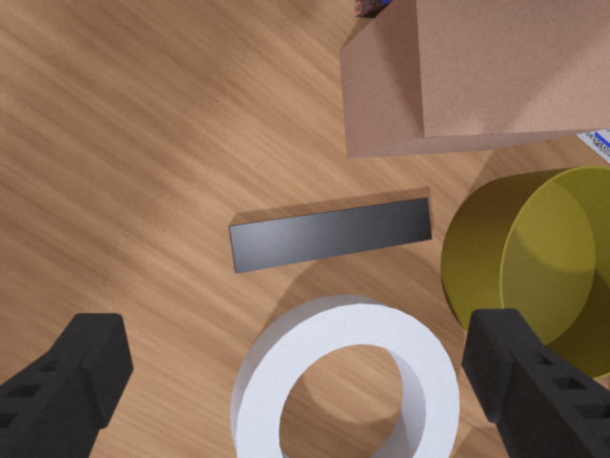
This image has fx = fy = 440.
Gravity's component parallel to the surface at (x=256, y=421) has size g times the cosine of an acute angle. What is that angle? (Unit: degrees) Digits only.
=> 90
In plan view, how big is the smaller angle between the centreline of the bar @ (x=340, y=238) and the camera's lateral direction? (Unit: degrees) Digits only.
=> 8
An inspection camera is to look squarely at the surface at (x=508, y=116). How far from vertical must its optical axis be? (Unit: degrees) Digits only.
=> 0
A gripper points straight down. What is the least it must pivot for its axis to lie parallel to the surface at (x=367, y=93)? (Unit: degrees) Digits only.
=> 0
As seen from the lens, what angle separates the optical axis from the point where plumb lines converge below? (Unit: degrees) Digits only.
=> 16
